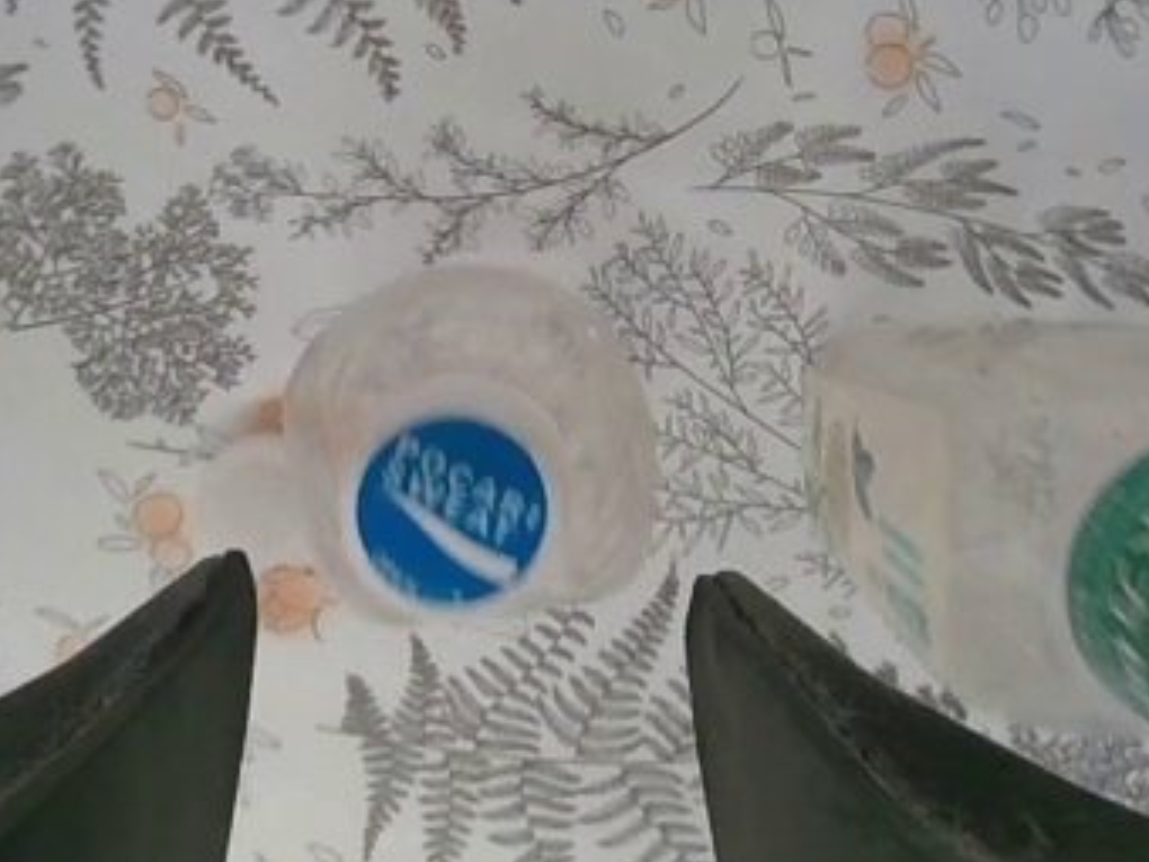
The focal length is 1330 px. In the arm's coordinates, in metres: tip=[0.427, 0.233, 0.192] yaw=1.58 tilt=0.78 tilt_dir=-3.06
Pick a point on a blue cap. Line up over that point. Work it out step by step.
Blue cap: pixel (451, 512)
Going straight down, the gripper lands at: (480, 558)
Error right in the image ≈ -0.003 m
Error up in the image ≈ 0.006 m
Image right, in the arm's axes = (cos(yaw), sin(yaw)) = (cos(1.58), sin(1.58)) = (-0.009, 1.000)
Image up, in the arm's axes = (-sin(yaw), cos(yaw)) = (-1.000, -0.009)
Move = error right × image right + error up × image up = -0.003 × (-0.009, 1.000) + 0.006 × (-1.000, -0.009) = (-0.006, -0.003) m
New position = tip + move = (0.427, 0.233) + (-0.006, -0.003) = (0.421, 0.230) m
Length of the move = √((-0.006)² + (-0.003)²) = 0.007 m
Lined up before the move (within 0.02 m)? 0.007 < 0.02, so yes
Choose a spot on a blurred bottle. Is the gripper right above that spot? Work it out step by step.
Blurred bottle: pixel (1086, 562)
Going straight down, the gripper lands at: (480, 558)
Error right in the image ≈ 0.078 m
Error up in the image ≈ -0.002 m
Image right, in the arm's axes = (cos(yaw), sin(yaw)) = (cos(1.58), sin(1.58)) = (-0.009, 1.000)
Image up, in the arm's axes = (-sin(yaw), cos(yaw)) = (-1.000, -0.009)
Move = error right × image right + error up × image up = 0.078 × (-0.009, 1.000) + (-0.002) × (-1.000, -0.009) = (0.001, 0.078) m
New position = tip + move = (0.427, 0.233) + (0.001, 0.078) = (0.428, 0.311) m
Length of the move = √(0.001² + 0.078²) = 0.078 m
Lined up (within 0.02 m)? 0.078 ≥ 0.02, so no
